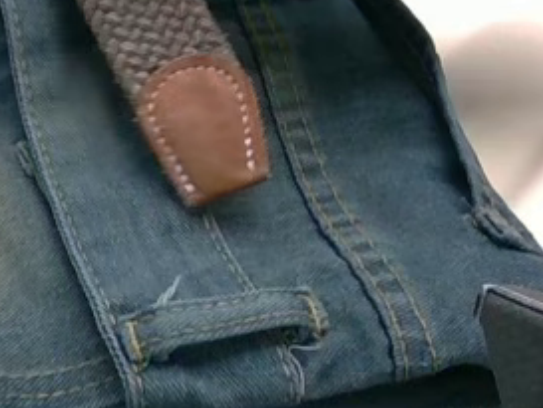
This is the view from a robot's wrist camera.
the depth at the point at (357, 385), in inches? It's 7.5 inches away.
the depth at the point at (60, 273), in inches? It's 7.8 inches away.
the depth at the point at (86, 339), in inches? It's 7.4 inches away.
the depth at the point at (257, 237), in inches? It's 8.5 inches away.
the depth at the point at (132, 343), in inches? It's 7.1 inches away.
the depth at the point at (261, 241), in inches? It's 8.5 inches away.
